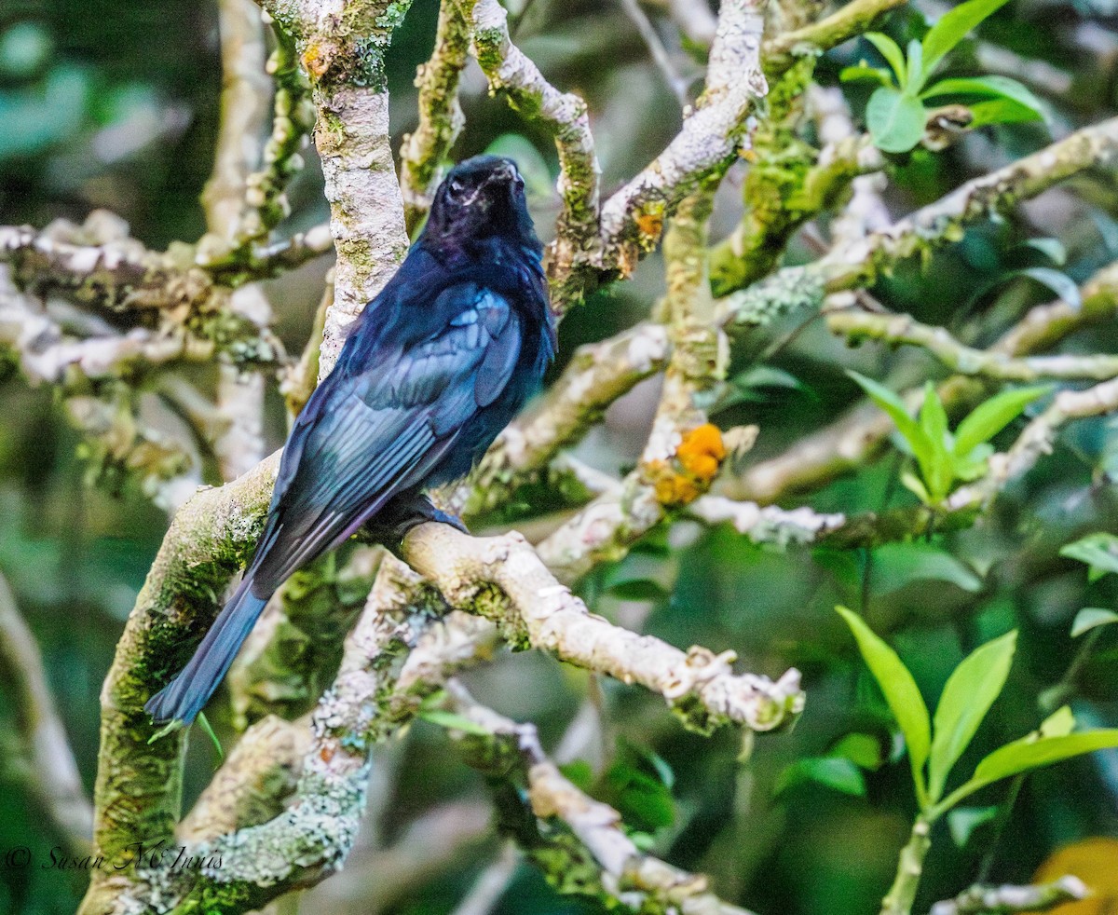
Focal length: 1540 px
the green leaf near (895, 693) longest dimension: 7.3 centimeters
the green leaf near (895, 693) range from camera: 52.8 centimeters
